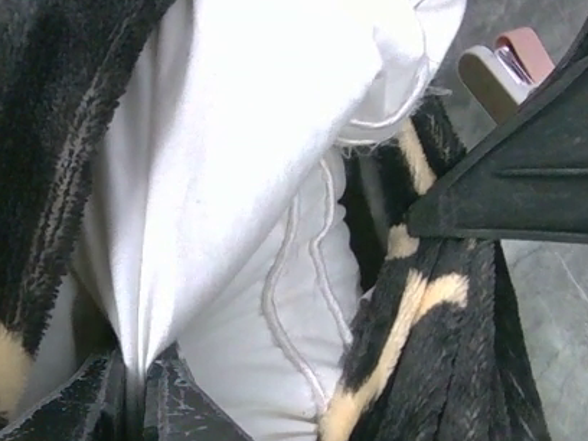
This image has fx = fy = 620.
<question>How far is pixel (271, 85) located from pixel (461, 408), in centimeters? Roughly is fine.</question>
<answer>About 11 centimeters</answer>
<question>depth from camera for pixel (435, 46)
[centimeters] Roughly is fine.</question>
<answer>About 19 centimeters</answer>
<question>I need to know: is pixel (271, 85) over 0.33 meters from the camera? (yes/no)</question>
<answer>No</answer>
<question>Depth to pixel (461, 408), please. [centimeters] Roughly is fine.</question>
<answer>About 19 centimeters</answer>
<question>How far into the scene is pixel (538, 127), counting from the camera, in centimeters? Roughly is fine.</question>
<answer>About 23 centimeters</answer>
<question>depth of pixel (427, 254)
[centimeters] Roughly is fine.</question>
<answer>About 24 centimeters</answer>
